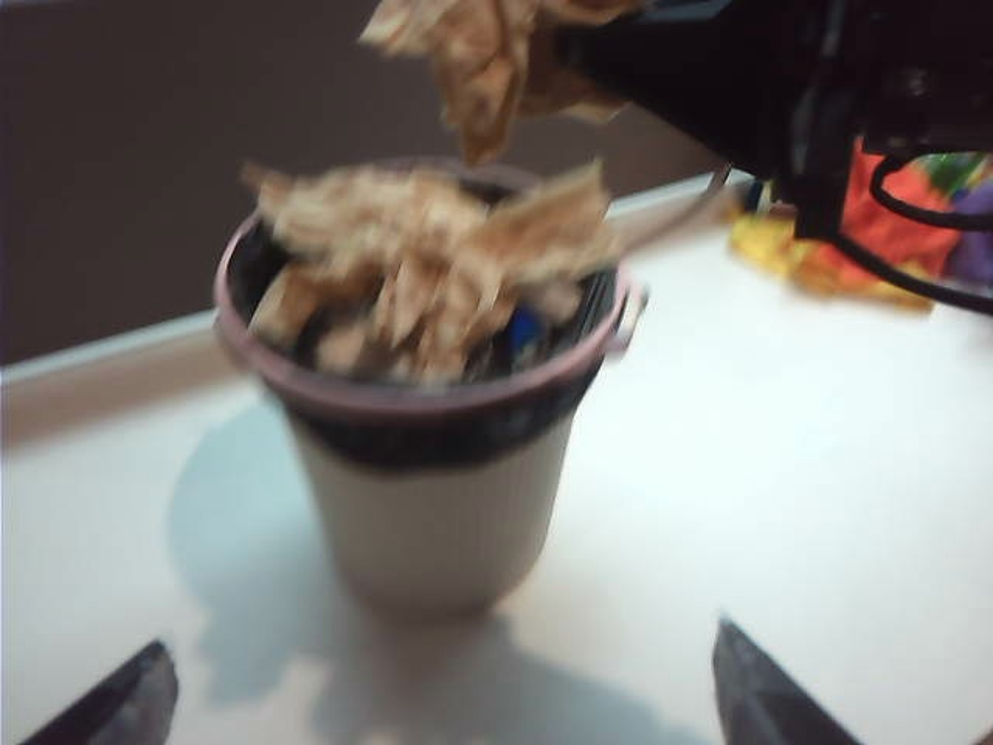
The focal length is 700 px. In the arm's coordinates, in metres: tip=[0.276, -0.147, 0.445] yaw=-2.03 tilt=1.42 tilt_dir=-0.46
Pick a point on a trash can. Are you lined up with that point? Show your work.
Trash can: at (427, 450)
Going straight down, the gripper lands: below the image
Gap right in the image ~ -0.031 m
Gap up in the image ~ 0.212 m
Image right, in the arm's axes = (cos(yaw), sin(yaw)) = (cos(-2.03), sin(-2.03)) = (-0.443, -0.896)
Image up, in the arm's axes = (-sin(yaw), cos(yaw)) = (0.896, -0.443)
Move = gap right * image right + gap up * image up = -0.031 * (-0.443, -0.896) + 0.212 * (0.896, -0.443) = (0.204, -0.066) m
Target = tip + move = (0.276, -0.147) + (0.204, -0.066) = (0.480, -0.213) m
Length of the move = sqrt(0.204**2 + (-0.066)**2) = 0.214 m
Lined up (within 0.02 m)? 0.214 >= 0.02, so no
